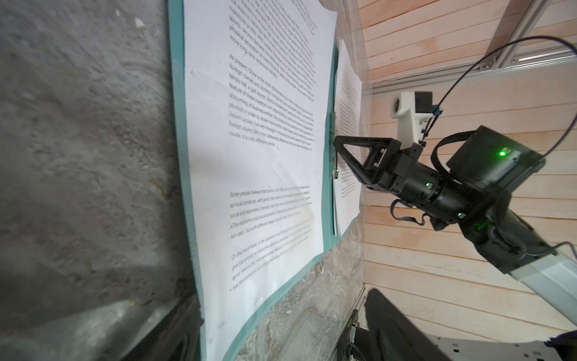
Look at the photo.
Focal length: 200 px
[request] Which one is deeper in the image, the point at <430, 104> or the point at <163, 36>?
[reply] The point at <430, 104>.
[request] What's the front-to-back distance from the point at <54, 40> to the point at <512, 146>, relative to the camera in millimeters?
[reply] 161 millimetres.
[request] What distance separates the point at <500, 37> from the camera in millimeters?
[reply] 590 millimetres.
